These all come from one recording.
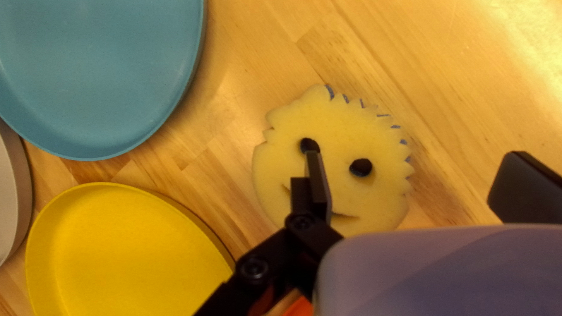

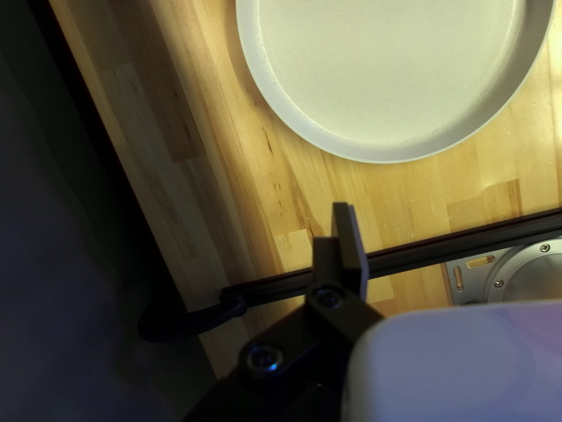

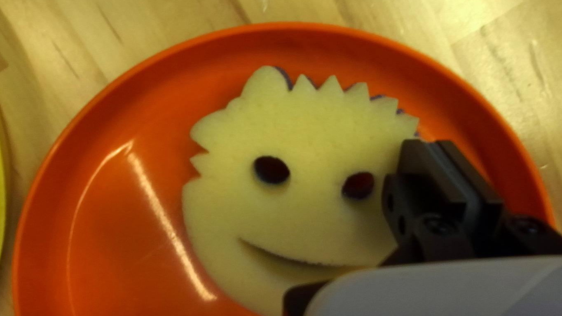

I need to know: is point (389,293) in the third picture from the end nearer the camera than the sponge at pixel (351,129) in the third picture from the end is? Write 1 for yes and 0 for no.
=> 1
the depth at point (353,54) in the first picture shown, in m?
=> 0.210 metres
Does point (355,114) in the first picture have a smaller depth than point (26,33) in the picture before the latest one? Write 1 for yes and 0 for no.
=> 1
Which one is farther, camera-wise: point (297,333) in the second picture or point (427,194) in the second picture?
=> Point (427,194) in the second picture
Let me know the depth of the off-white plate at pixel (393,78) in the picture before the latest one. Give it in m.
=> 0.361 metres
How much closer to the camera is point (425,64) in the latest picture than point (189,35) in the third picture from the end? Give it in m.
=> 0.056 metres
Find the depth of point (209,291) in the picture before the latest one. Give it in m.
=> 0.451 metres
